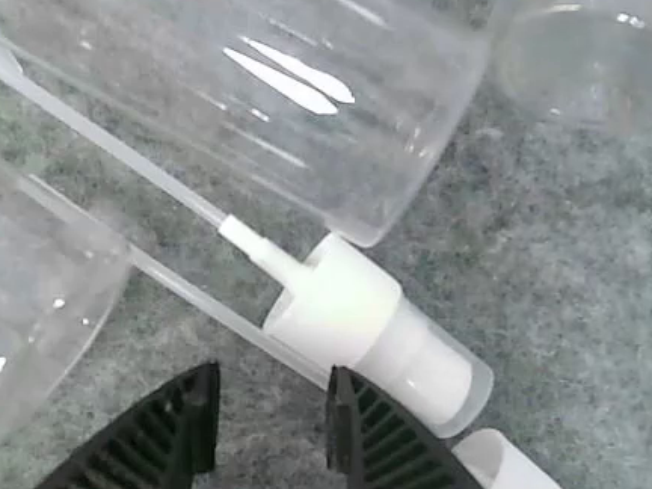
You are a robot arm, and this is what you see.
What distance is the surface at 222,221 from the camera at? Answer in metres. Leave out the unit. 0.138
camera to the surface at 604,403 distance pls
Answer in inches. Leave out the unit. 5.7
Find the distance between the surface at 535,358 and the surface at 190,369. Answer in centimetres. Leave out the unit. 7.2
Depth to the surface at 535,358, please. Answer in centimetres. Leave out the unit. 14.4
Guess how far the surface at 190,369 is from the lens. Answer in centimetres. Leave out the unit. 13.2
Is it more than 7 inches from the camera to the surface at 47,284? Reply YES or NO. NO
